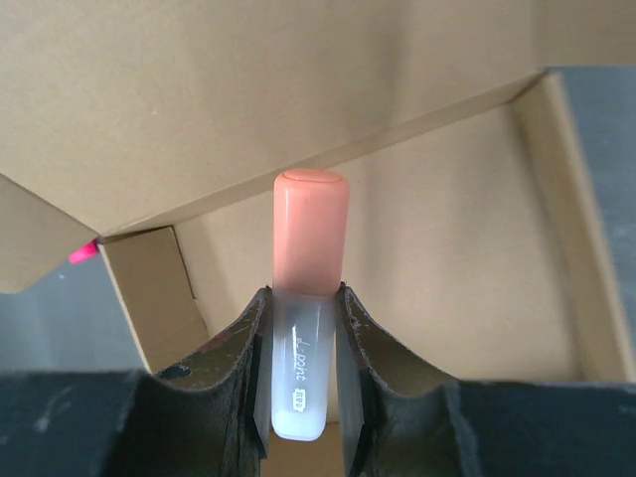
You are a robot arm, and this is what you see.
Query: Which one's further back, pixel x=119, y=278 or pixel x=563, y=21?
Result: pixel x=119, y=278
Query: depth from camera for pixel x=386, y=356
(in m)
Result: 0.08 meters
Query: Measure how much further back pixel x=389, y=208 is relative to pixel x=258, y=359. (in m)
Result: 0.16 meters
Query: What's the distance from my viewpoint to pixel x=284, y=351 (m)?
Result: 0.14 meters
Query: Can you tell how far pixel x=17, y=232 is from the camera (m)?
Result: 0.20 meters
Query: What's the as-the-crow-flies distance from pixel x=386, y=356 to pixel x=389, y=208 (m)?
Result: 0.17 meters
